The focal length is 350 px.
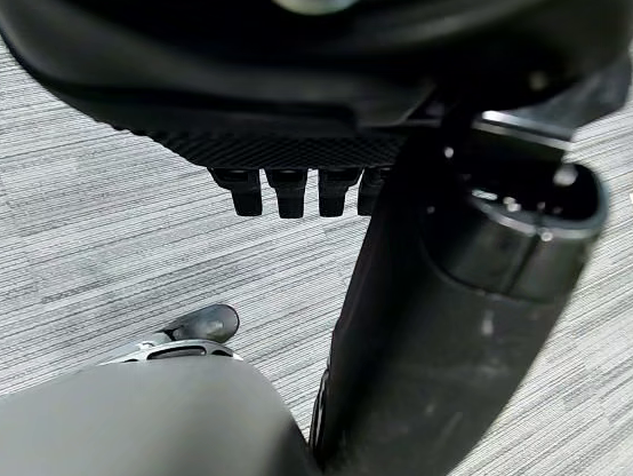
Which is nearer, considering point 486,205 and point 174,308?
point 486,205

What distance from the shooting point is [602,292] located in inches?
32.65

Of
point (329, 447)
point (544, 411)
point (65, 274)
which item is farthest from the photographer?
point (544, 411)

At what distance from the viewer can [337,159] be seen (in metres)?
0.082

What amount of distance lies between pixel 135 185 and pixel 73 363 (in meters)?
0.287

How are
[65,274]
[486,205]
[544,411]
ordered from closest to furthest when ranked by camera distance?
[486,205], [65,274], [544,411]

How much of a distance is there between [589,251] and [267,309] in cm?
56.9

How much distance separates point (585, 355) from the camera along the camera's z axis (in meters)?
0.781

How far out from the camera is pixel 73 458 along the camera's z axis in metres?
0.085

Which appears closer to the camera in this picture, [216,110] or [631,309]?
[216,110]

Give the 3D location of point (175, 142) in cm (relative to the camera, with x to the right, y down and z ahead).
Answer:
(-3.0, -2.0, 7.5)

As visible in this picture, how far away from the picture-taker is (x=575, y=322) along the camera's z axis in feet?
2.598

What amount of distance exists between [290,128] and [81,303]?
1.938ft

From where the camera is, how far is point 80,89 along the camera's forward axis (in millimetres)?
55

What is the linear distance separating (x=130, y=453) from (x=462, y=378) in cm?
8.6

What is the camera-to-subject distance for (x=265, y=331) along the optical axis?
583mm

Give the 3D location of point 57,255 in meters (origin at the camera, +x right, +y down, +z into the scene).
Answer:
(-0.394, 0.028, 0.529)

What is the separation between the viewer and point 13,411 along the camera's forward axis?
0.102m

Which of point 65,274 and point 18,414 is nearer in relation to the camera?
point 18,414

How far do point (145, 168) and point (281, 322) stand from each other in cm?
34.4

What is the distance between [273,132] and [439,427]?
0.064 m

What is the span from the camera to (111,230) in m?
0.555

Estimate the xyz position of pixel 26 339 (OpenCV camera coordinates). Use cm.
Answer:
(-42.2, 14.8, 49.7)
